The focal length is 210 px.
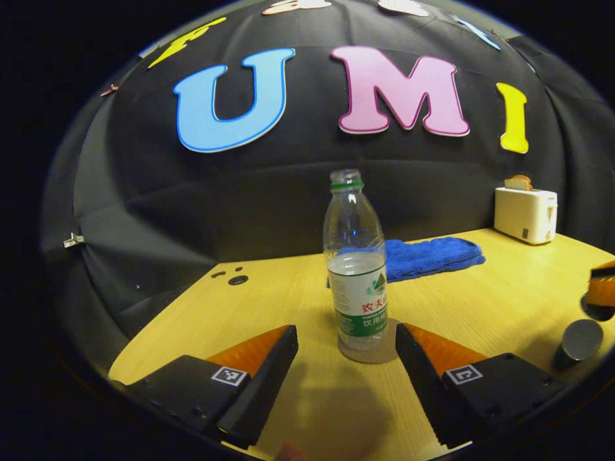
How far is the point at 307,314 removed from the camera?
29.2cm

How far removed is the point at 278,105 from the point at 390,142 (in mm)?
250

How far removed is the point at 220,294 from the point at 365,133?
48.3cm

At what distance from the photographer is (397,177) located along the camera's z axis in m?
0.400

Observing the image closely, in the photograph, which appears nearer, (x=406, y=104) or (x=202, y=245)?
(x=406, y=104)

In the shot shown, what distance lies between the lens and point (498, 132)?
1.037ft

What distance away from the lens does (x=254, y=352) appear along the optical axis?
0.315 feet

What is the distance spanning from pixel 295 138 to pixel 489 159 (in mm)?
507

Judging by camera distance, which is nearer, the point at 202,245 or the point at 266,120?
the point at 266,120

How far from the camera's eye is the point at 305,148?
387mm

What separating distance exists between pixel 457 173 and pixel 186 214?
68.6 cm

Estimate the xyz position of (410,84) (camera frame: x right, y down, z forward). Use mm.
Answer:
(207, -375, 299)

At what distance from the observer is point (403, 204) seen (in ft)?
1.396

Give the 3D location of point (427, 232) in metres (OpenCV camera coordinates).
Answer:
(0.301, 0.006, 0.453)

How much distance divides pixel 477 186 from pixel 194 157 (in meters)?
0.715

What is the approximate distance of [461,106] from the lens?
30.4 centimetres

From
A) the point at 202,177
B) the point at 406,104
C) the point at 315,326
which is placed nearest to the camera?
the point at 315,326

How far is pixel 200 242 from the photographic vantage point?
0.499 metres

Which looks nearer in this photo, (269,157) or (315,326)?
(315,326)

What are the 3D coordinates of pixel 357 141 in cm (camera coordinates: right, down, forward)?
(9.6, -20.7, 37.3)

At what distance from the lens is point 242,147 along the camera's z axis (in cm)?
38.9

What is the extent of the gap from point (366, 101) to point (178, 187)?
1.588ft

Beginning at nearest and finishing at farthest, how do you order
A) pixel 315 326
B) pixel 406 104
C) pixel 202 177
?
pixel 315 326 < pixel 406 104 < pixel 202 177
